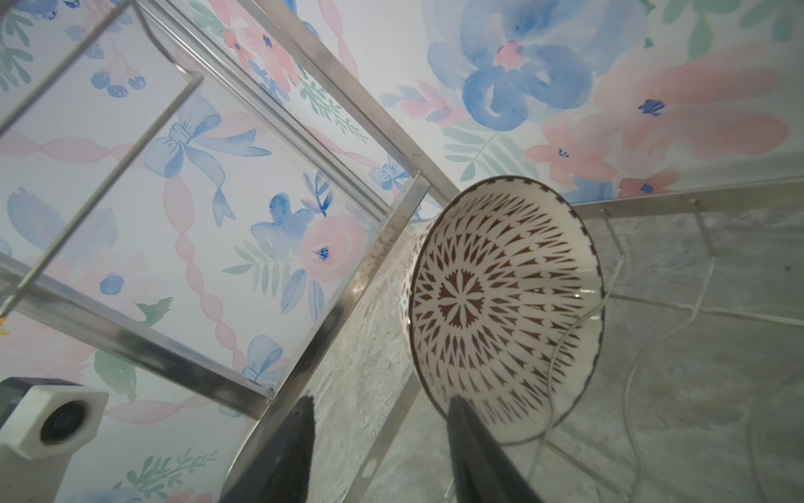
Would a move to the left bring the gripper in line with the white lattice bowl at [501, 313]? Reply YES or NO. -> NO
